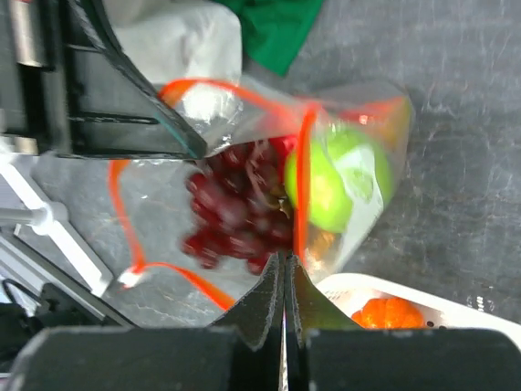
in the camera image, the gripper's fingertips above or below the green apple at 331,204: Below.
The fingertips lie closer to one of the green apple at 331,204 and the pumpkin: the green apple.
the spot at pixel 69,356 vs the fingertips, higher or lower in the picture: Lower.
